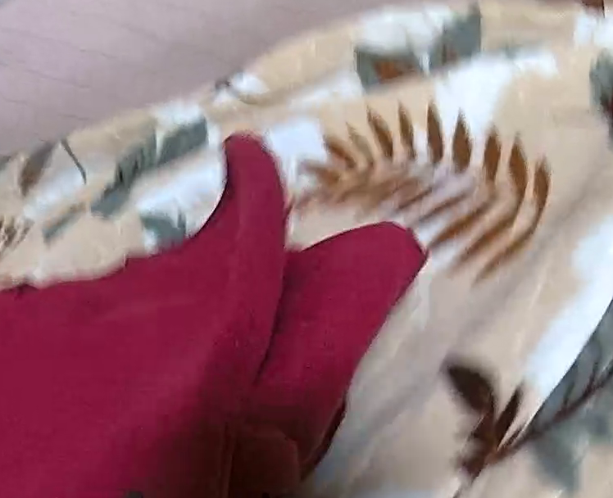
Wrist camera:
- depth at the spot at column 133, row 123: 0.432 m
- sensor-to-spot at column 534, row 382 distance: 0.179 m
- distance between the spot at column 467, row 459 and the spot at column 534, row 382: 0.041 m
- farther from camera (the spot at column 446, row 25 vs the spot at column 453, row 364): The spot at column 446, row 25
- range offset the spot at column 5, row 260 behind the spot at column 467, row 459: 0.183 m
